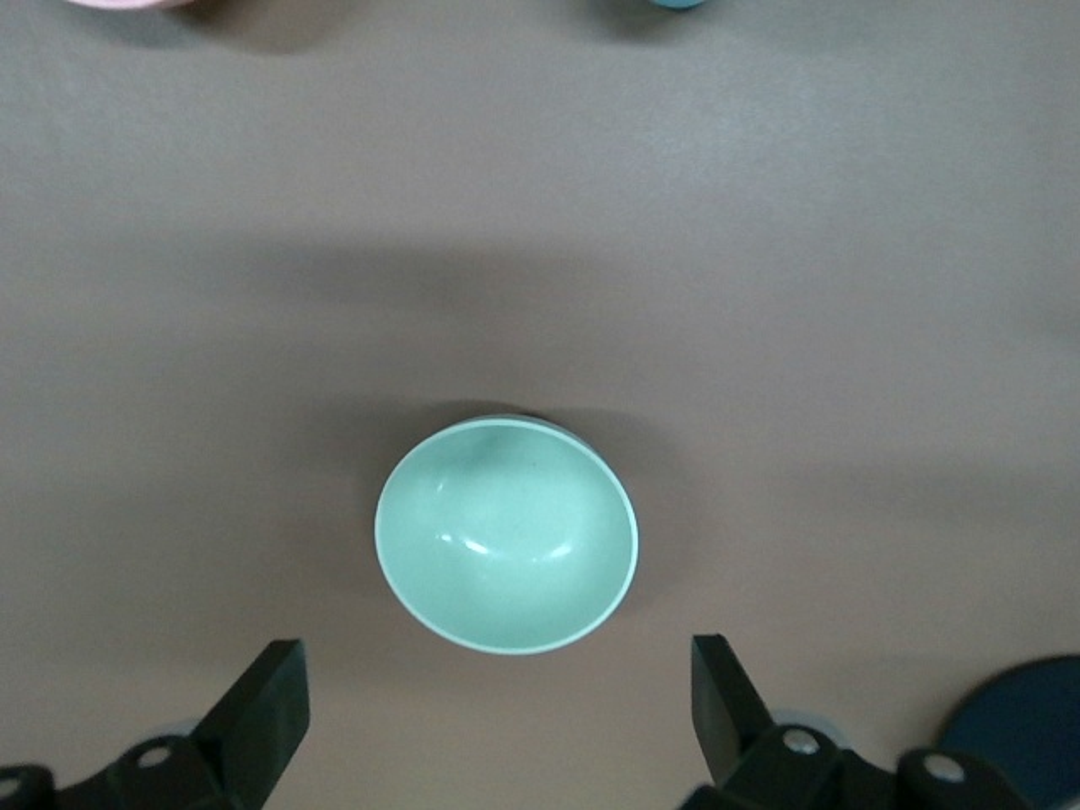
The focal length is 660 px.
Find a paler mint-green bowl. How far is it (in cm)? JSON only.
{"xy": [508, 527], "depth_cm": 38.4}
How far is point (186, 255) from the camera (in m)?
0.35
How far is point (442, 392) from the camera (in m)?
0.37
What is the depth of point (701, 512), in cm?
37.8
